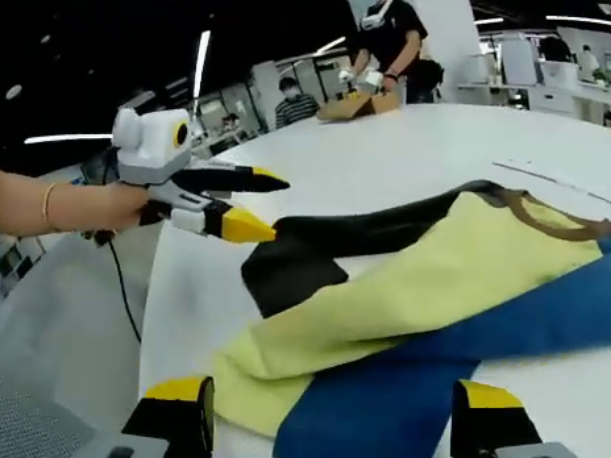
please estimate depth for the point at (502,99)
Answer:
2.15 m
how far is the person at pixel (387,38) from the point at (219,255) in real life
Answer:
1.49 m
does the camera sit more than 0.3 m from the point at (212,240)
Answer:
yes
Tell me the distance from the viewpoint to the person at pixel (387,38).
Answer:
1.24 m
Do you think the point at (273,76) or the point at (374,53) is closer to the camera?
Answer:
the point at (374,53)
